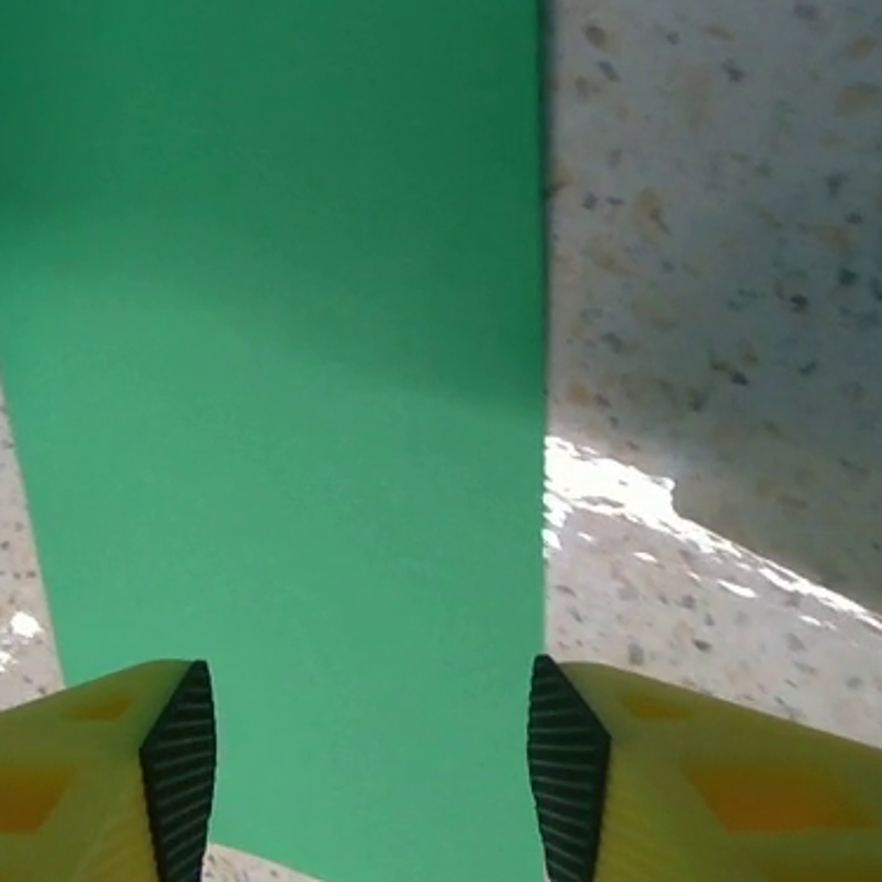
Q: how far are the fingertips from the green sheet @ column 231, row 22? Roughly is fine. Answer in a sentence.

The fingertips are 9 cm from the green sheet.

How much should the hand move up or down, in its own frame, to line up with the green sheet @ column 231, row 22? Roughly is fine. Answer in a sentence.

It's 6 cm up in the gripper's frame.

